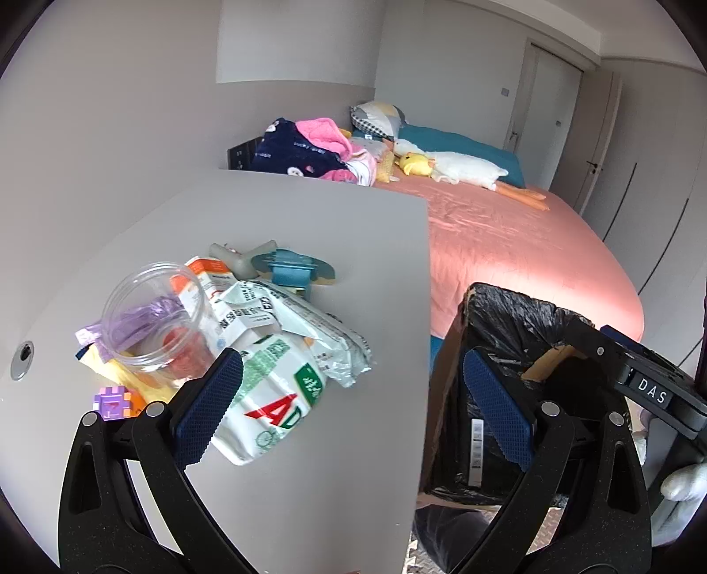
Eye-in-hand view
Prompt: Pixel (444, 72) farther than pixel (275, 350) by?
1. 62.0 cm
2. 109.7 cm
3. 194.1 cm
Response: 3

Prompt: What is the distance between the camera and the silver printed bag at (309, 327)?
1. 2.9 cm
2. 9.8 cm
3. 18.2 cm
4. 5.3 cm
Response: 3

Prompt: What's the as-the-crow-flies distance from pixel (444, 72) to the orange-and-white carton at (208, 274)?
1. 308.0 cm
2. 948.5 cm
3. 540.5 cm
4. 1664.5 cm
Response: 1

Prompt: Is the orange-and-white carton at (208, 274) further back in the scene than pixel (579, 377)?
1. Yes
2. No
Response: 2

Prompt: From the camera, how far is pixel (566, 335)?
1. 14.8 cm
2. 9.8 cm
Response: 1

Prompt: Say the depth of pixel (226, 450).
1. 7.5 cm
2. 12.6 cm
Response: 2

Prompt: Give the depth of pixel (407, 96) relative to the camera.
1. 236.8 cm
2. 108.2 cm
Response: 1

